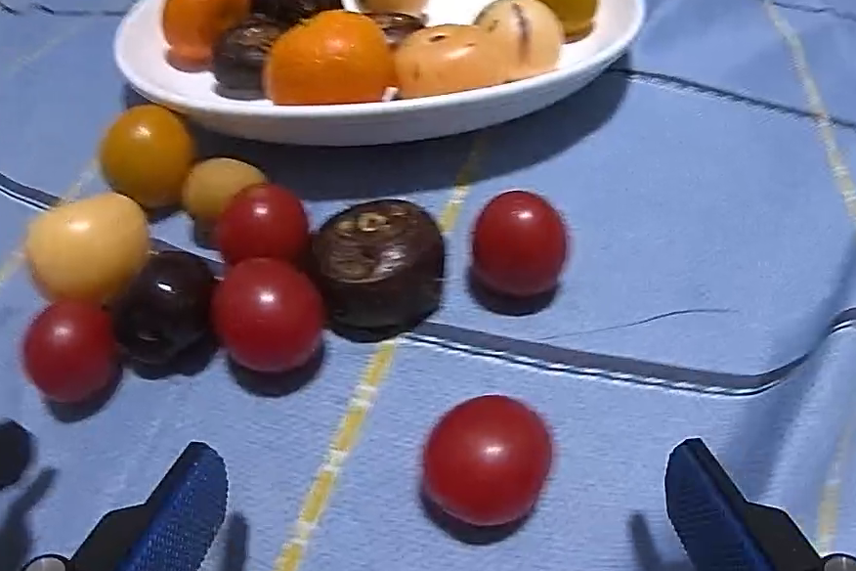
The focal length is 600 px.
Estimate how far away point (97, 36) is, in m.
0.318
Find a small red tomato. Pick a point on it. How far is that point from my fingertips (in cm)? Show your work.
Where the fingertips would meet: pixel (453, 449), depth ~ 12.9 cm
Small red tomato: pixel (491, 449), depth ~ 12.2 cm
Forward = object depth - fingertip depth = 12.2 - 12.9 = -0.7 cm
Right of the fingertips ~ 0.8 cm
Down from the fingertips ~ -0.2 cm
Straight-line distance = sqrt(forward**2 + right**2 + down**2) = sqrt((-0.7)**2 + 0.8**2 + (-0.2)**2) = 1.1 cm
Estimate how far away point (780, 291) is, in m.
0.179
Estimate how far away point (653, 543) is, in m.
0.129
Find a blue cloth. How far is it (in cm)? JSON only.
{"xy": [837, 264], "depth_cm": 18.5}
